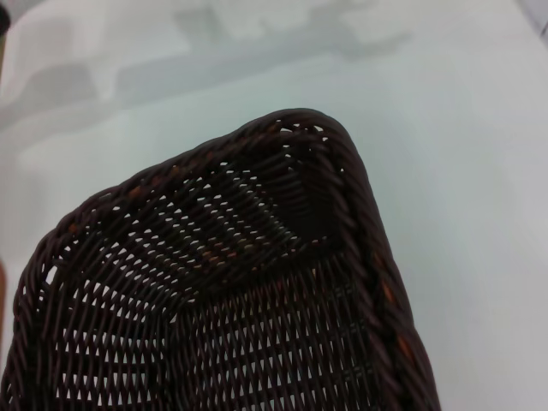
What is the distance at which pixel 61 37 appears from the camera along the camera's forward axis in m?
0.574

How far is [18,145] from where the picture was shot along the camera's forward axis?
51.1 cm

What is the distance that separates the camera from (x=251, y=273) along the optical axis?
376 mm

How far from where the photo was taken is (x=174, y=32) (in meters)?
0.550

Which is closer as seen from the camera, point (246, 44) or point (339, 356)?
point (339, 356)

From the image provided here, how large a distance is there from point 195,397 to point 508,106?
1.109ft

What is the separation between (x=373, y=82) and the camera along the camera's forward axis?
1.561 ft

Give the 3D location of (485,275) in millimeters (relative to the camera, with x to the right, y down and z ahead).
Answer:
(148, 50, 377)

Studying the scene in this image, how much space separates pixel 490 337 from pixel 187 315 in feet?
0.693

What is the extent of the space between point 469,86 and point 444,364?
24.2 centimetres

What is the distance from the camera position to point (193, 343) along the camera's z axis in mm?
364

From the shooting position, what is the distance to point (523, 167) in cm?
41.1

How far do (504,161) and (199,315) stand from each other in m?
0.266

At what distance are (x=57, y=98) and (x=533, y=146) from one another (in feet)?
1.469

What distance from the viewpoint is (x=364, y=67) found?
0.486 meters

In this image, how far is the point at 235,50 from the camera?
0.525 m

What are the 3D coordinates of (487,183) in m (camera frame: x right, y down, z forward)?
(0.163, -0.018, 0.410)

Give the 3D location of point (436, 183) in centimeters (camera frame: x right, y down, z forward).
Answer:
(12.5, -1.9, 41.8)

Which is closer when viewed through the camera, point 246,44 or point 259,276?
point 259,276

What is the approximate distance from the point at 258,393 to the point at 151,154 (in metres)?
0.249

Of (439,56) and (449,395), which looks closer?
(449,395)
